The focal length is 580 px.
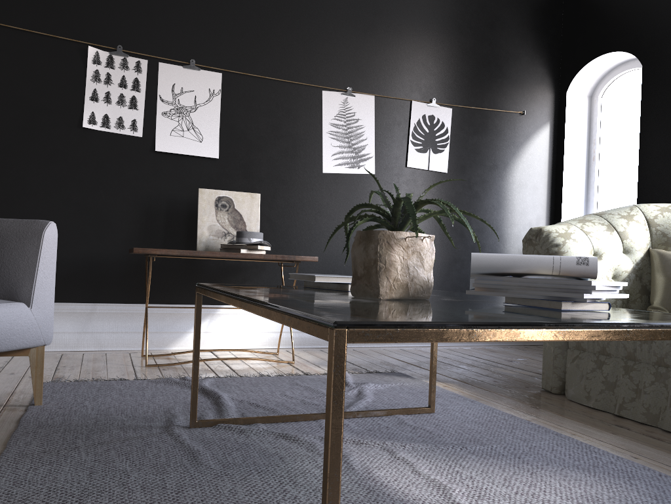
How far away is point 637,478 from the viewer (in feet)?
6.22

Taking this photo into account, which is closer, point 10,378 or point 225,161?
point 10,378

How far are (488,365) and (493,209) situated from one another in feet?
5.64

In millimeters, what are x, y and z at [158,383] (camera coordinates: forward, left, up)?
(3015, 920, -622)

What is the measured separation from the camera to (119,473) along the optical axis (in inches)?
68.5

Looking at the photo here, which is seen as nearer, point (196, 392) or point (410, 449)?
point (410, 449)

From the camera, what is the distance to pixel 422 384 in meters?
3.31

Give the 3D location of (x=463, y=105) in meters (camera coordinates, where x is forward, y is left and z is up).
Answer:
(5.17, -1.14, 1.40)

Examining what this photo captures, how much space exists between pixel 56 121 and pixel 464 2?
11.6 ft

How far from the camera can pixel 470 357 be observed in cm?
449

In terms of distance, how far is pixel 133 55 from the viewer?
4.13 meters

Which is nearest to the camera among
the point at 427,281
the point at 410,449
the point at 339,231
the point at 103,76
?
the point at 427,281

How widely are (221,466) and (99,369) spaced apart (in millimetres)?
1833

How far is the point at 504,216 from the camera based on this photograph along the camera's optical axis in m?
5.35

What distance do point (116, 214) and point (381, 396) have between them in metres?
2.34

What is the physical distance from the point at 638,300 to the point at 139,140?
343 centimetres

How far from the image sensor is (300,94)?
15.1 ft

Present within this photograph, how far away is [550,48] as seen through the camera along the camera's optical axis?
218 inches

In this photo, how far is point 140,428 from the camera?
87.2 inches

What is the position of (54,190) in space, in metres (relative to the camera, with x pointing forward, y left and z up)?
(3.95, 1.91, 0.50)

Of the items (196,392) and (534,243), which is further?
(534,243)

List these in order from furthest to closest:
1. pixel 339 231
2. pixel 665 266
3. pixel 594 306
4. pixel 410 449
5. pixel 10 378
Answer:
pixel 339 231
pixel 665 266
pixel 10 378
pixel 410 449
pixel 594 306

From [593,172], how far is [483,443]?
4.12m
